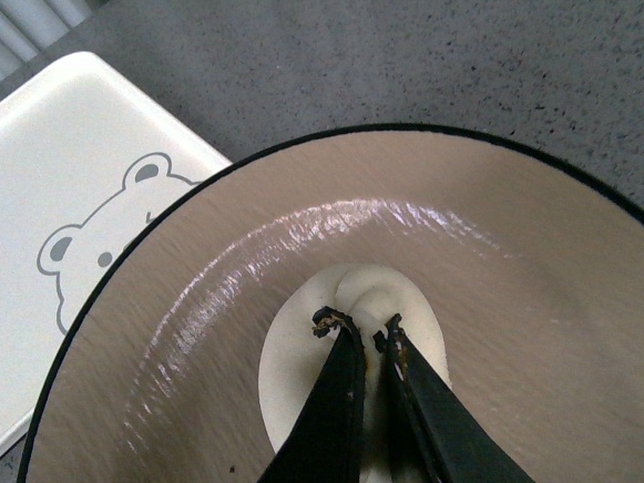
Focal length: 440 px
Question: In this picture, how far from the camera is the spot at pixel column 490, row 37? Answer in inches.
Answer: approximately 10.0 in

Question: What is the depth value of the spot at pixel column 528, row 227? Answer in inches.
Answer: approximately 5.8 in

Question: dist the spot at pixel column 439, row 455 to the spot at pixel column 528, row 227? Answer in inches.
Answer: approximately 4.2 in

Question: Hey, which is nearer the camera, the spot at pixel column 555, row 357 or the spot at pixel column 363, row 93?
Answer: the spot at pixel column 555, row 357

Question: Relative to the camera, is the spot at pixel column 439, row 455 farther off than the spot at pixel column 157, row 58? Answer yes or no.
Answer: no

